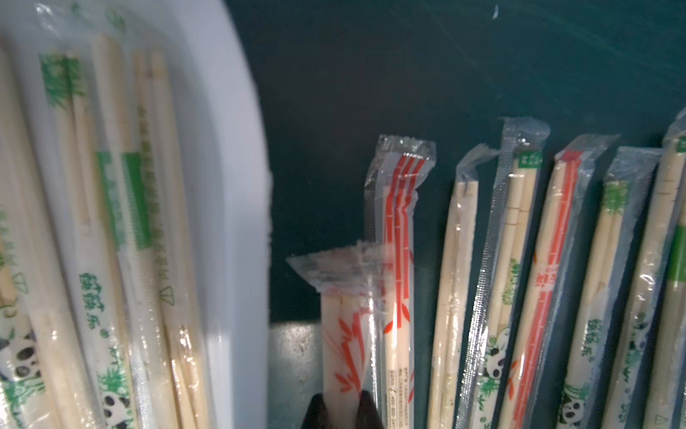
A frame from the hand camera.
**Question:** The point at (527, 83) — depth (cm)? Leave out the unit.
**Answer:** 10.6

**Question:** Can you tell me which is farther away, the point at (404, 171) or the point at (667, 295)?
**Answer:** point at (667, 295)

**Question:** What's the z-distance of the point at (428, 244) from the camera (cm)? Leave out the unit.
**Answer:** 11.5

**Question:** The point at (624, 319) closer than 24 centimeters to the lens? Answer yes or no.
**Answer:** Yes.

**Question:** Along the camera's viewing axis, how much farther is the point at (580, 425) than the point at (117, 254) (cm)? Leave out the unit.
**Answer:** 5.8

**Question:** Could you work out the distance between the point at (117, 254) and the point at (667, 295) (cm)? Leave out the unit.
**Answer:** 24.3

